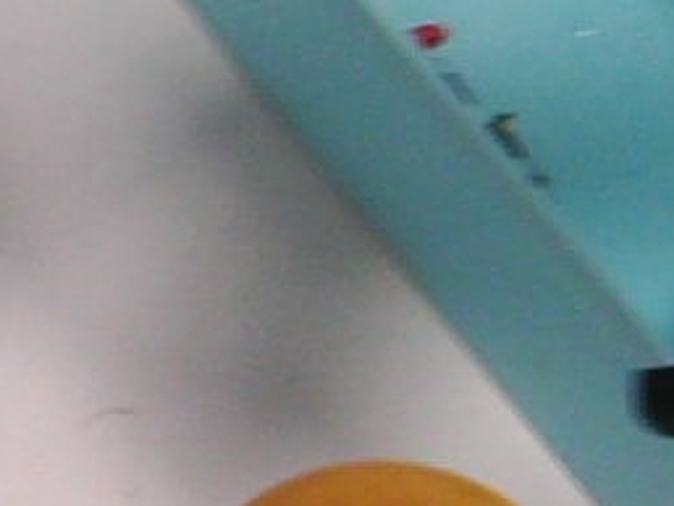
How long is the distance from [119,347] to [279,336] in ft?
0.155

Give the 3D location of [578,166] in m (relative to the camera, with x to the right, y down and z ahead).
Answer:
(0.081, -0.029, 0.424)

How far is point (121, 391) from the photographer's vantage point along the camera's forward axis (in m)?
0.373

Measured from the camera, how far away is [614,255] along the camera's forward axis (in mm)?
419

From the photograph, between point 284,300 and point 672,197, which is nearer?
point 284,300

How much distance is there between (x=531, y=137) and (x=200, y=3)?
11.6 centimetres

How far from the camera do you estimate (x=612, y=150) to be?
1.407 ft

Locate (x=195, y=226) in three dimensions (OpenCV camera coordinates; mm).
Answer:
(-43, -8, 392)

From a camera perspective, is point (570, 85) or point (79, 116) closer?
point (79, 116)

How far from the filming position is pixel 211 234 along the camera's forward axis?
1.289 ft

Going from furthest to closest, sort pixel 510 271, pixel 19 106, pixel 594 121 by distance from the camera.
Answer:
1. pixel 594 121
2. pixel 19 106
3. pixel 510 271

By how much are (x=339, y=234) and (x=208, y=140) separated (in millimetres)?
50

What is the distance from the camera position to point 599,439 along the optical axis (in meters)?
0.361

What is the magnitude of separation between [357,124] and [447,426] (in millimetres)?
101

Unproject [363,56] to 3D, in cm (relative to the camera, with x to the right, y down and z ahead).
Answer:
(0.7, -5.1, 33.4)

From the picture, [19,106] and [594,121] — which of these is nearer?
[19,106]

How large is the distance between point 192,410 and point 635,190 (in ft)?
0.541

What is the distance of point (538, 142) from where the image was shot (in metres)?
0.423

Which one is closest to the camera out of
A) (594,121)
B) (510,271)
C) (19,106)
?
(510,271)

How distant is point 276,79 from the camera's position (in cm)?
38.3

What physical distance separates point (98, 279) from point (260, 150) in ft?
0.213

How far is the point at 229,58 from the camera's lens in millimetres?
409

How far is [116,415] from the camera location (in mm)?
372
